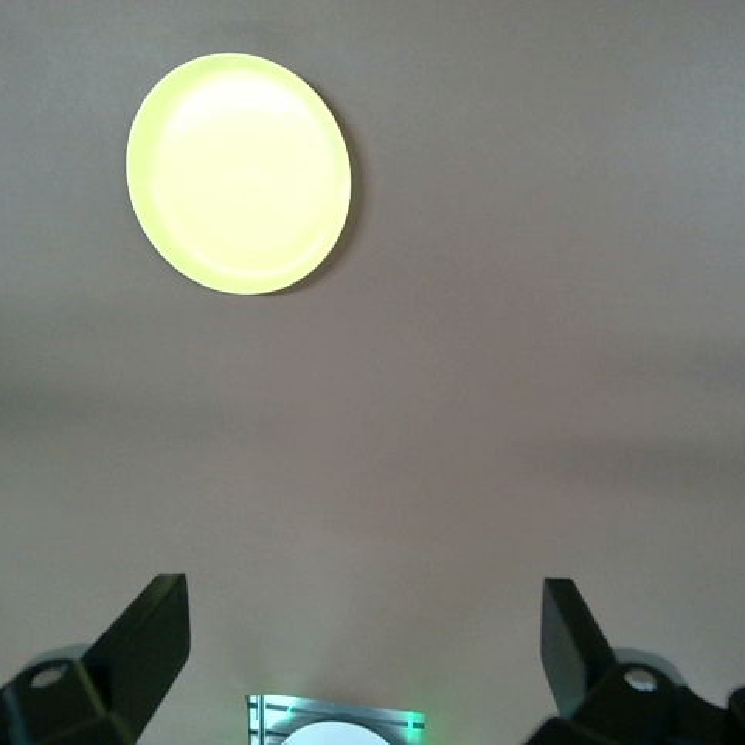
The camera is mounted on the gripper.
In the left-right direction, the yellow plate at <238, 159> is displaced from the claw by 128 millimetres to the left.
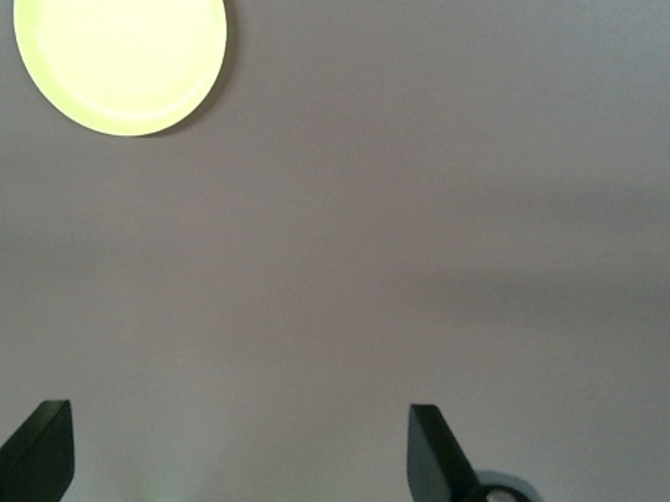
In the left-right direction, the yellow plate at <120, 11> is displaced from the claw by 128 millimetres to the left.
